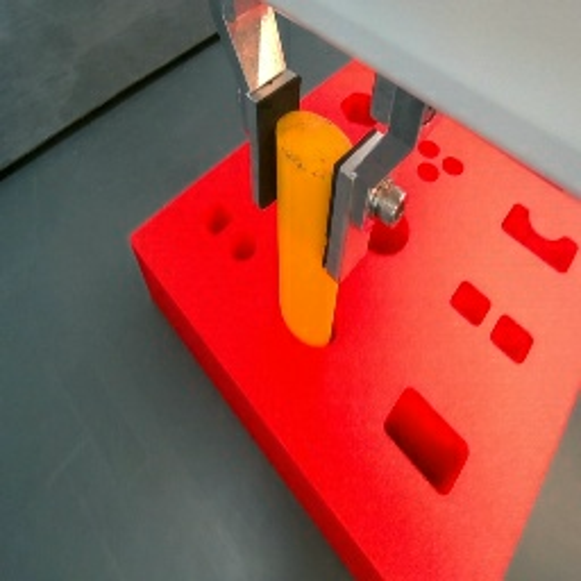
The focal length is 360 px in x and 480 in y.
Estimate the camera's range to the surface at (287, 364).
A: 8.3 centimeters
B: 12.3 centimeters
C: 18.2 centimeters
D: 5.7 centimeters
C
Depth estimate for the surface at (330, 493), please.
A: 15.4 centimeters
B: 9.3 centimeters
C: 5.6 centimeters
A
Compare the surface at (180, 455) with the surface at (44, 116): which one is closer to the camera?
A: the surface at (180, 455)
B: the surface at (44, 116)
A
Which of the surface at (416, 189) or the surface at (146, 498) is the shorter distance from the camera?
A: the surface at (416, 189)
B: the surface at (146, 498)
B
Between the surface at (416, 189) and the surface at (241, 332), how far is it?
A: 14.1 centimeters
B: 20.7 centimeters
A
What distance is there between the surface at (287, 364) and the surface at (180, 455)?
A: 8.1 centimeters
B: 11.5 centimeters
A
